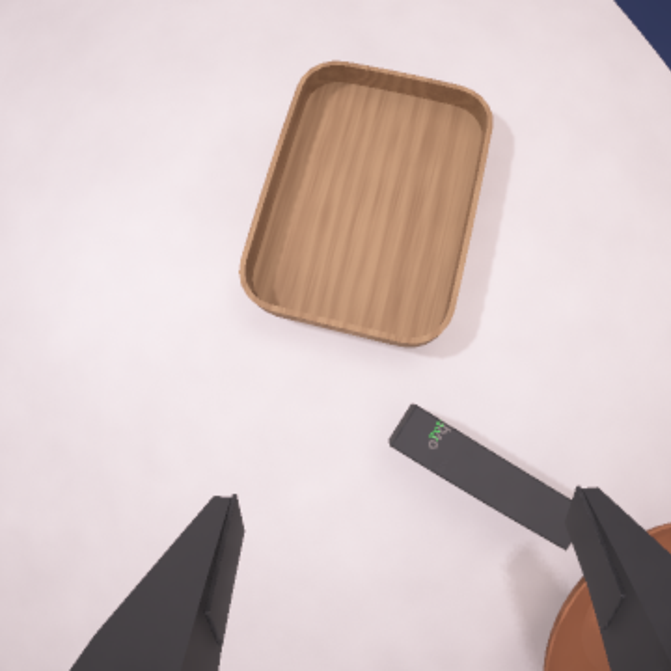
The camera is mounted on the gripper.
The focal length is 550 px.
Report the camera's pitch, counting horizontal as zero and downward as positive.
82 deg
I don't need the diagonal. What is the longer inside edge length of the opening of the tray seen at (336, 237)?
11.9 cm
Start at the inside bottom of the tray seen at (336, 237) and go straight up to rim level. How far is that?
1.5 cm
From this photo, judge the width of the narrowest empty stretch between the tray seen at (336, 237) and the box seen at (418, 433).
2.4 cm
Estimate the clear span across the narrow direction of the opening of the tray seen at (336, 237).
8.7 cm
